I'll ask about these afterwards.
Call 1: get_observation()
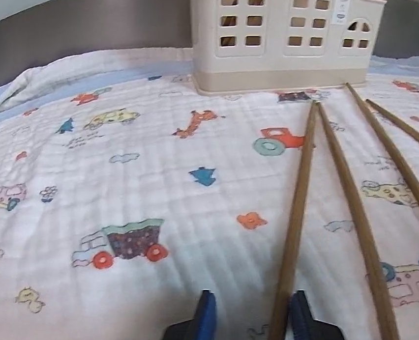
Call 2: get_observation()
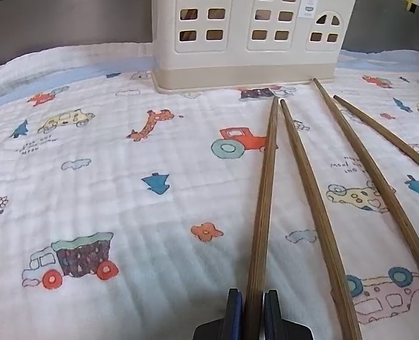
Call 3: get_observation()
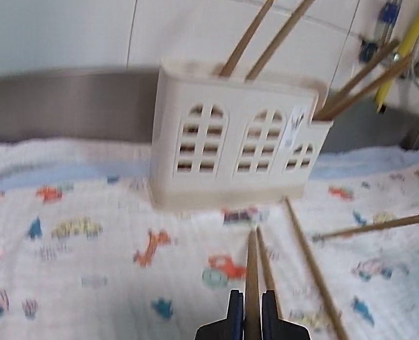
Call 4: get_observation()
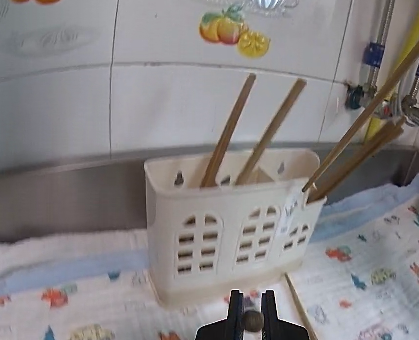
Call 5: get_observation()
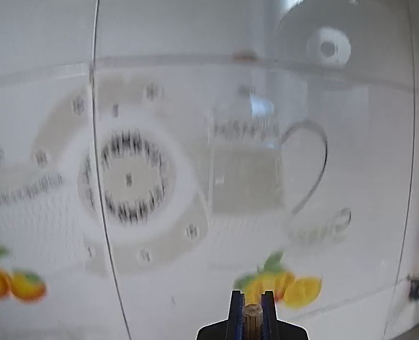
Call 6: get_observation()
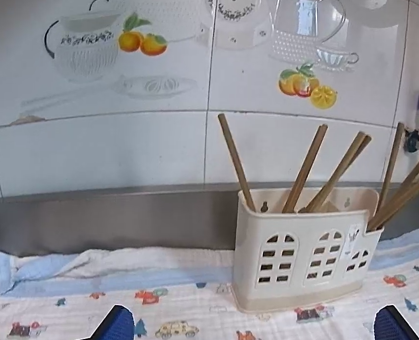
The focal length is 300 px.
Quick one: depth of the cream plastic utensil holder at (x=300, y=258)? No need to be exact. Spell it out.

Thirteen inches.

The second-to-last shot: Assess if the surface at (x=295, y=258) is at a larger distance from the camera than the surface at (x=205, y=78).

Yes.

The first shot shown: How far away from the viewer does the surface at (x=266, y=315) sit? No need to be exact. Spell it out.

Five inches.

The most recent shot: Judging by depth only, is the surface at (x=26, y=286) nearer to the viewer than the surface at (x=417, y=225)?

Yes.

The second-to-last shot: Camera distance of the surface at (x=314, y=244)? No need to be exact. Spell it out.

Eleven inches.

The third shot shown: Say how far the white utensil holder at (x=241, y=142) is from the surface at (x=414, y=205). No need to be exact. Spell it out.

Thirteen inches.

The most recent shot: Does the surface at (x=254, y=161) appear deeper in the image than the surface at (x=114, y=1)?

Yes.

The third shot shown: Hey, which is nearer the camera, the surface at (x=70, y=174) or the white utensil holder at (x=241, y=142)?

The white utensil holder at (x=241, y=142).

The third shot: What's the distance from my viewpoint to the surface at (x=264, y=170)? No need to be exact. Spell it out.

Thirteen inches.

